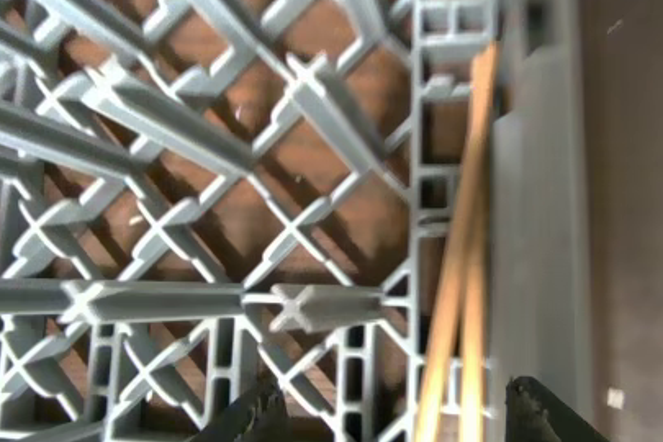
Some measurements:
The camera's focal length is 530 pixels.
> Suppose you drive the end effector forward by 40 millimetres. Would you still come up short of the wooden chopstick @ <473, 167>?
Yes.
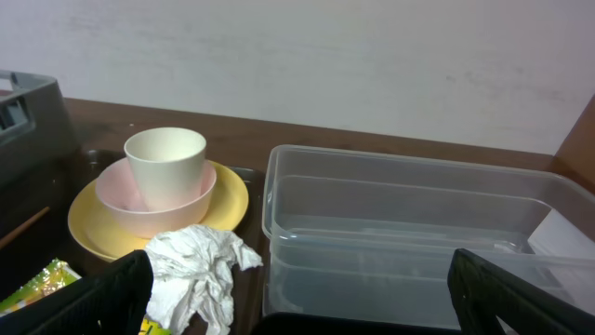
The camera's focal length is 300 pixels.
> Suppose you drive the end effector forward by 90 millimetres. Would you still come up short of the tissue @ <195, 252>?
Yes.
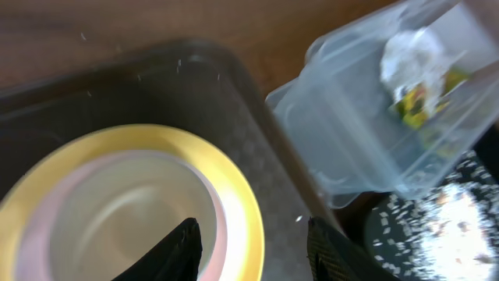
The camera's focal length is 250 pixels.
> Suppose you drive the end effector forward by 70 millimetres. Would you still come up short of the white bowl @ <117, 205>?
Yes.
